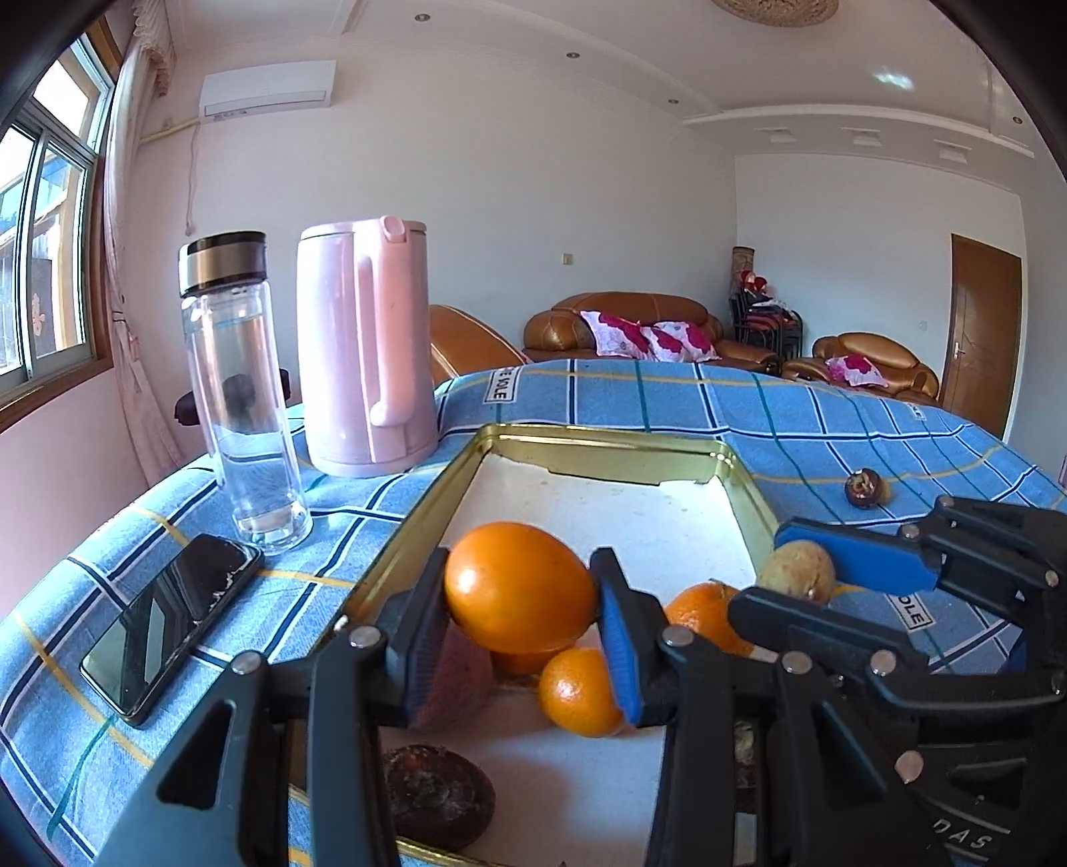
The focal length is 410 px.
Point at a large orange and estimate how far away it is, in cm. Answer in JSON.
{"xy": [520, 591], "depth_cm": 9.3}
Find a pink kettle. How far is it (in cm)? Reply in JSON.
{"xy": [361, 275], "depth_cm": 27.3}
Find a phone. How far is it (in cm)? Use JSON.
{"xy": [217, 576], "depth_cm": 20.3}
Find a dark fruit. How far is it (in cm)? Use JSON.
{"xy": [442, 799], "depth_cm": 9.0}
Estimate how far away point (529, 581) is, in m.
0.095
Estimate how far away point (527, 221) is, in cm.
251.5
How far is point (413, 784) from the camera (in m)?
0.091
